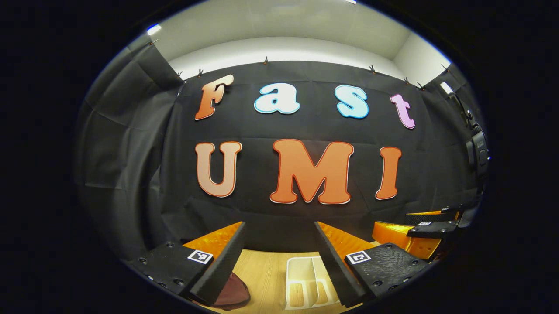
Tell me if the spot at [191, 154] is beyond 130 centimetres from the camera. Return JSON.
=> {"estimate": false}
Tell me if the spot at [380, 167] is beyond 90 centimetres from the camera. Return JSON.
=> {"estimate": false}
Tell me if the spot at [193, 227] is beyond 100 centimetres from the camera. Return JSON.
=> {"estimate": false}
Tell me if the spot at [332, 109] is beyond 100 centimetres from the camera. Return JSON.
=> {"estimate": false}
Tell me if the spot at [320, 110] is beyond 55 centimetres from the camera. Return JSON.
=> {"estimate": true}
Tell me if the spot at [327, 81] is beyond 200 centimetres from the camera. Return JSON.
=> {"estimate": false}
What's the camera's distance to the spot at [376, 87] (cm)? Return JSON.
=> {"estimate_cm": 71.2}
